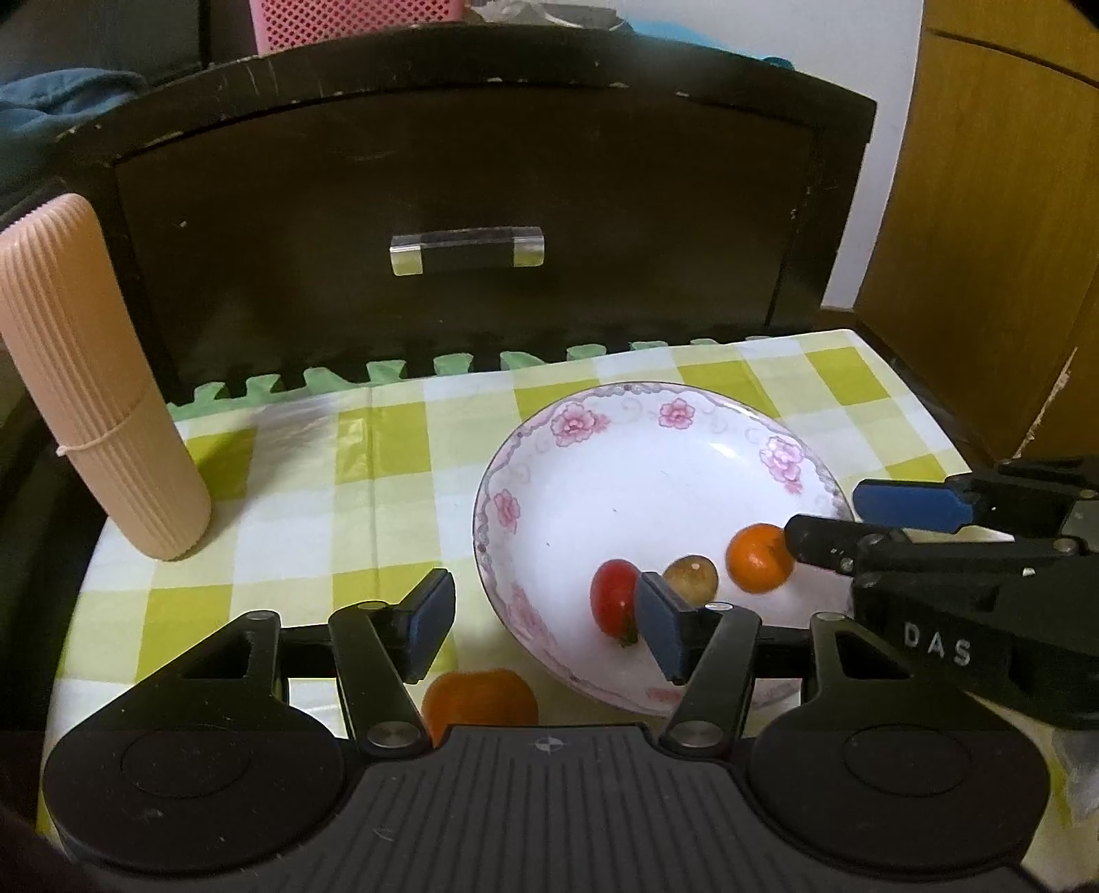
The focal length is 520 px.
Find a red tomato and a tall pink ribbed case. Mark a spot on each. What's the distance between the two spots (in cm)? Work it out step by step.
Red tomato: at (616, 578), depth ≈ 20.7 cm
Tall pink ribbed case: at (131, 435), depth ≈ 16.9 cm
Gap in the image plane ≈ 21.7 cm
Depth gap = 20.7 - 16.9 = 3.8 cm
Straight-line distance = sqrt(gap in the image plane^2 + depth gap^2) = sqrt(21.7^2 + 3.8^2) = 22.0 cm
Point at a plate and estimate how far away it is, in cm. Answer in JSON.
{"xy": [643, 472], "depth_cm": 27.2}
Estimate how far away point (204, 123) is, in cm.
19.3
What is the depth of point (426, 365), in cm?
34.6
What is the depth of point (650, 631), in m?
0.127
